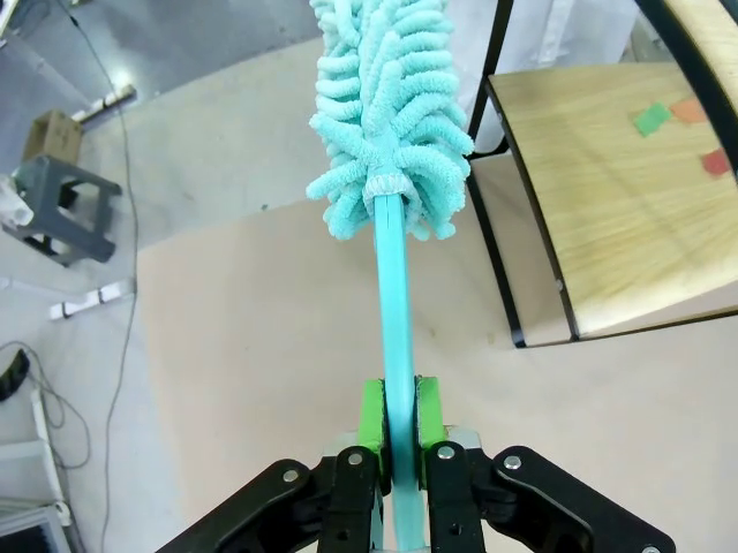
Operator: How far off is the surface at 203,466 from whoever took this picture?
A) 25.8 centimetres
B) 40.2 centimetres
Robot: B
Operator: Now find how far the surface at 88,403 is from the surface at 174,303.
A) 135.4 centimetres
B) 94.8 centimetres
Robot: A
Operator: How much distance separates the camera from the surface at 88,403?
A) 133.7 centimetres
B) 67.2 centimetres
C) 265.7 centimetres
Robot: A
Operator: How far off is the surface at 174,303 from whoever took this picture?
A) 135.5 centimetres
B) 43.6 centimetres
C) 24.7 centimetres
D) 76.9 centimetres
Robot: B
